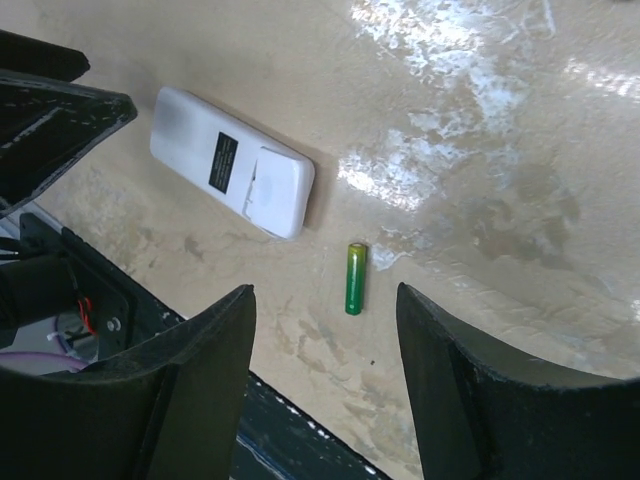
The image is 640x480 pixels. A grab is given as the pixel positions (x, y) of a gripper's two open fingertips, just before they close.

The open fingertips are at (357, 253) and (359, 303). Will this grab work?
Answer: No

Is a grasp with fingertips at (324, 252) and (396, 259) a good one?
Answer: Yes

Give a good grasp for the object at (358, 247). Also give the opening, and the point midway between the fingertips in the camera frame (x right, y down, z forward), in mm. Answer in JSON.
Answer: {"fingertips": [[335, 273], [382, 283]], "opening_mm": 32, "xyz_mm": [18, 20, 239]}

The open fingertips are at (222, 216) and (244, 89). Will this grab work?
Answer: Yes

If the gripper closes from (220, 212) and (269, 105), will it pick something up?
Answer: Yes

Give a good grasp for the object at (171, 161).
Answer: [[222, 207], [249, 104]]

